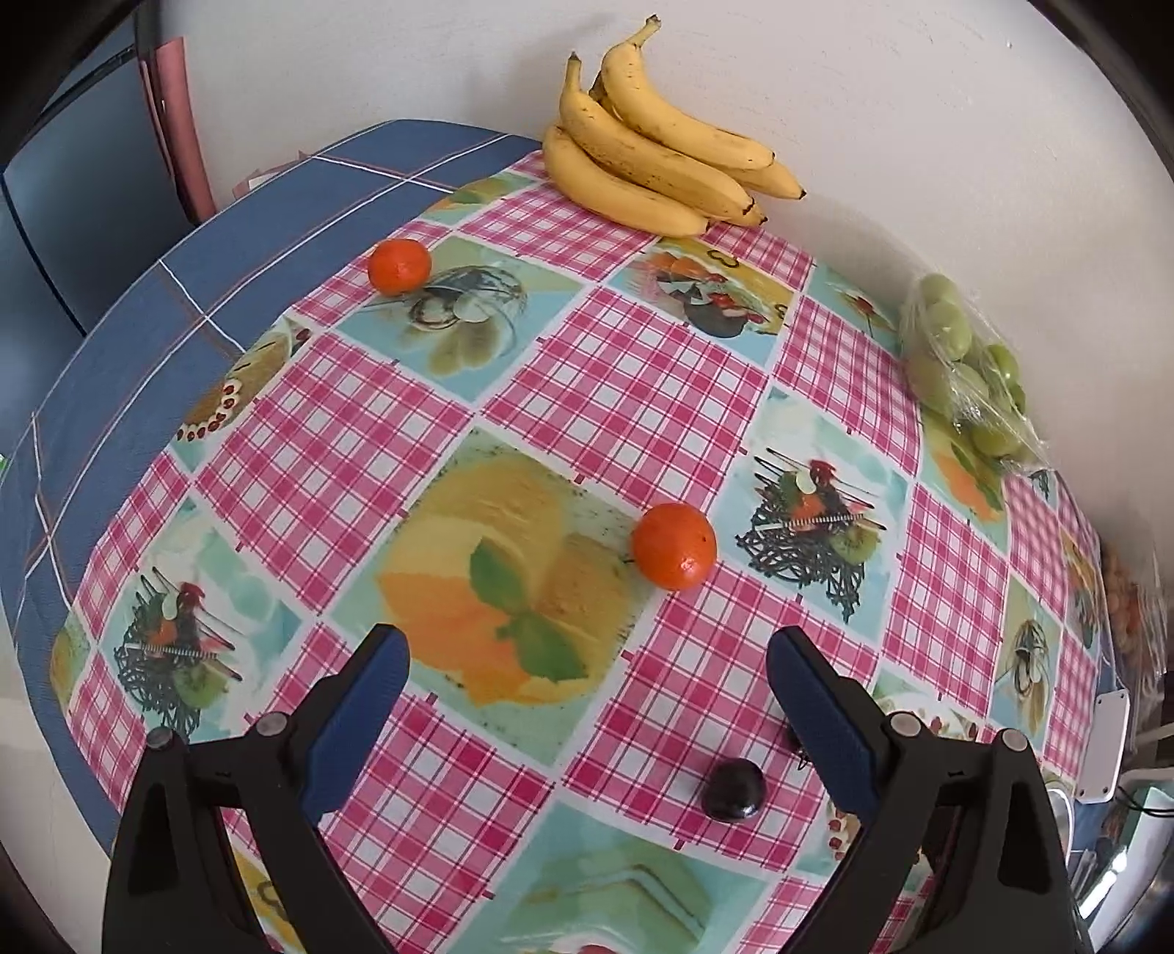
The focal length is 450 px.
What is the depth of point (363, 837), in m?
0.132
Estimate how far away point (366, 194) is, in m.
0.306
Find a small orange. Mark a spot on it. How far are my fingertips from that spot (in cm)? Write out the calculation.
Where the fingertips would meet: pixel (584, 621), depth ≈ 13.1 cm
Small orange: pixel (674, 541), depth ≈ 17.4 cm
Forward = object depth - fingertip depth = 17.4 - 13.1 = 4.3 cm
Right of the fingertips ≈ 3.5 cm
Down from the fingertips ≈ -2.0 cm
Total distance = √(forward² + right² + down²) = √(4.3² + 3.5² + (-2.0)²) = 5.9 cm
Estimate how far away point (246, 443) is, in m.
0.197
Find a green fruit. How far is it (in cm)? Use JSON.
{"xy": [947, 326], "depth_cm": 23.1}
